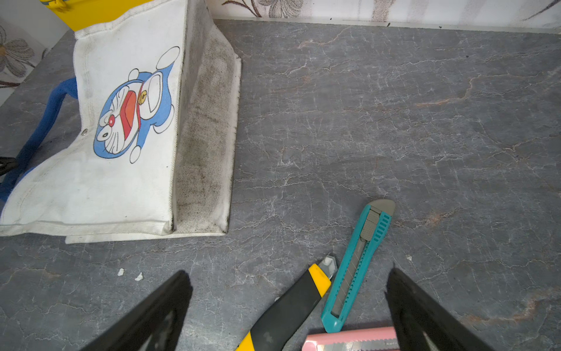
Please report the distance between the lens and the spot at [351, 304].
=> 22.2 cm
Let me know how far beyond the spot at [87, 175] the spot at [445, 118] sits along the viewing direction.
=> 6.1 cm
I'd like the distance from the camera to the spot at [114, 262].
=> 27.4 cm
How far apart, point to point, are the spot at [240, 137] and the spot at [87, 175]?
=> 19.8 cm
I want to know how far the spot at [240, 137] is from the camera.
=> 33.0 cm
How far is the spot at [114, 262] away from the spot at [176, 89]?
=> 24.1 cm
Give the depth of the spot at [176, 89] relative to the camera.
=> 22.5 cm
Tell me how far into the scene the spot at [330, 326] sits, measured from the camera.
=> 21.7 cm
